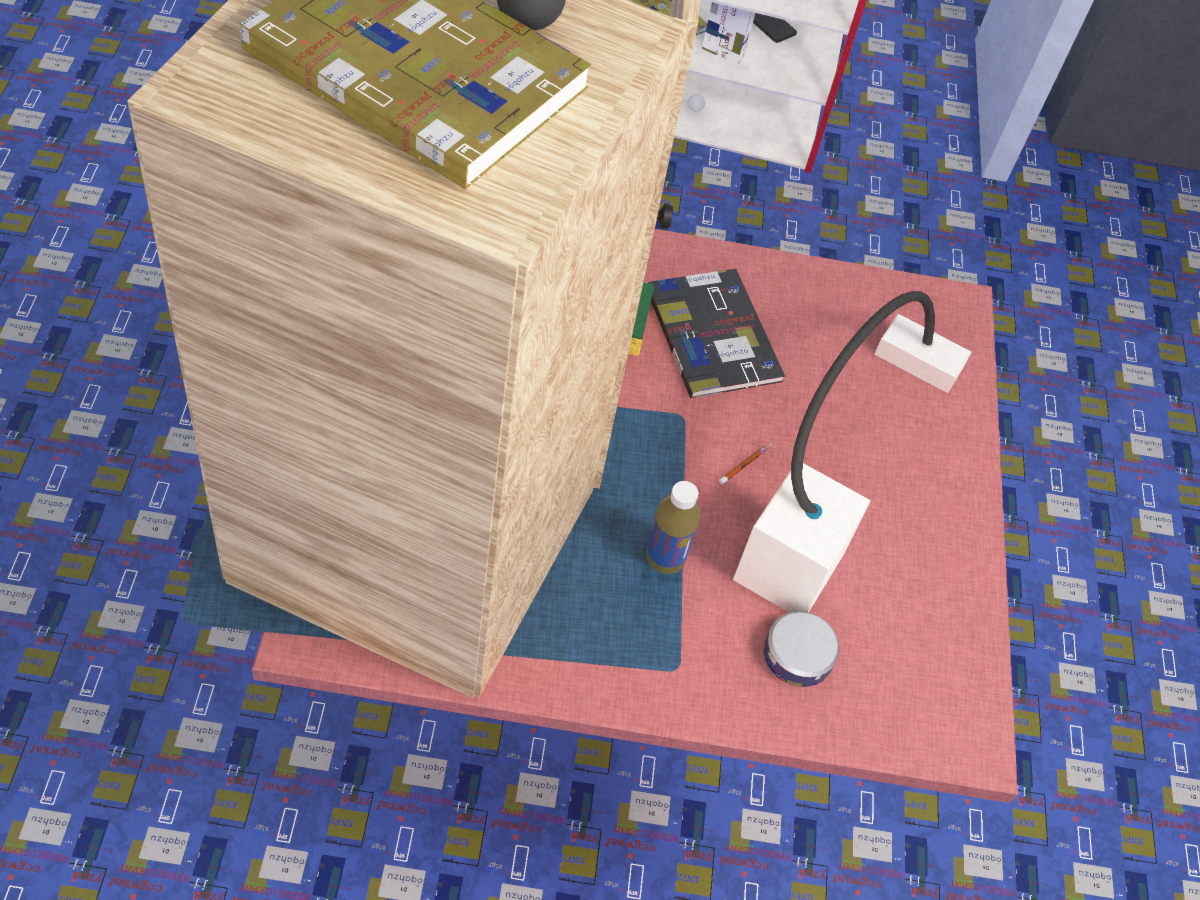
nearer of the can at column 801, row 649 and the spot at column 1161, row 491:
can at column 801, row 649
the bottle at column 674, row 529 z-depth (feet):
5
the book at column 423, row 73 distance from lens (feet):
4
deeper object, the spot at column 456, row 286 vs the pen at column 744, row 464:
pen at column 744, row 464
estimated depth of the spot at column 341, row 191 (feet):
3
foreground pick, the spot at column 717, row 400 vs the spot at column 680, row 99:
spot at column 680, row 99
